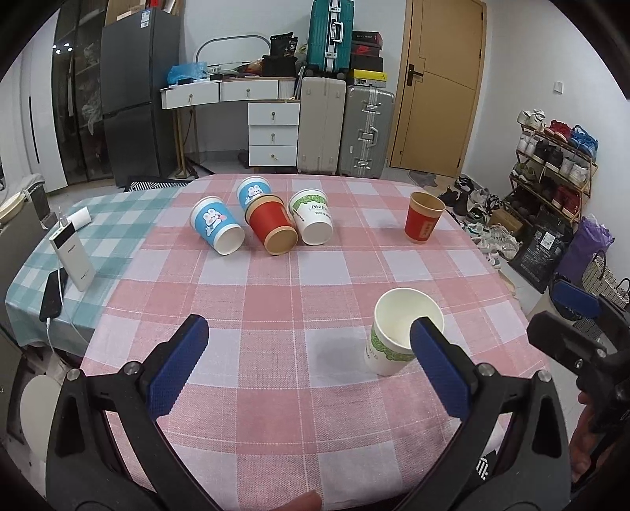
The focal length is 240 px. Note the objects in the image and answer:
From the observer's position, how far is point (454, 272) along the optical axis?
0.388m

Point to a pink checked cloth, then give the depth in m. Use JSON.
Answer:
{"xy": [276, 295], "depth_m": 0.326}

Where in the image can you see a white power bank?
(73, 256)

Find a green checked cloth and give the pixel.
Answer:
(99, 244)

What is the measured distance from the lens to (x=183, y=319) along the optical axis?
27.5 centimetres

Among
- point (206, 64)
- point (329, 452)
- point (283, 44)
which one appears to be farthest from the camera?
point (206, 64)

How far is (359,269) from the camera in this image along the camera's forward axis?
0.381 m

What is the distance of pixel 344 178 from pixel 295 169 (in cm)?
119.1

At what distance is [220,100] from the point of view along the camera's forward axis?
1.347 meters

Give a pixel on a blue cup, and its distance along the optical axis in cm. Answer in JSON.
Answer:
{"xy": [217, 230], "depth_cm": 35.0}

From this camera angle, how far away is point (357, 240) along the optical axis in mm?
441

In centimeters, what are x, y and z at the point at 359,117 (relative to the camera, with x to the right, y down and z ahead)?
(35.6, -90.8, 149.9)

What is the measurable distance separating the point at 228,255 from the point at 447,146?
270.8cm

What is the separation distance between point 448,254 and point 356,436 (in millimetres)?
381

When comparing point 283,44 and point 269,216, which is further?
point 283,44

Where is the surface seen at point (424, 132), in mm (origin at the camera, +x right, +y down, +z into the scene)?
(1187, -1184, 2087)

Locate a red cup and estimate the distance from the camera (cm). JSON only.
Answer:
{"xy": [424, 221], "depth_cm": 41.3}

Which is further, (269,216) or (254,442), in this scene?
(269,216)

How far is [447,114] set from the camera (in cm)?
196.5

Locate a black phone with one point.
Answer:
[51,295]

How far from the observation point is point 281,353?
25.8cm

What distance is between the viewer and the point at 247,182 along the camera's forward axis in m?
0.454

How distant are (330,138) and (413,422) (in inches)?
67.40
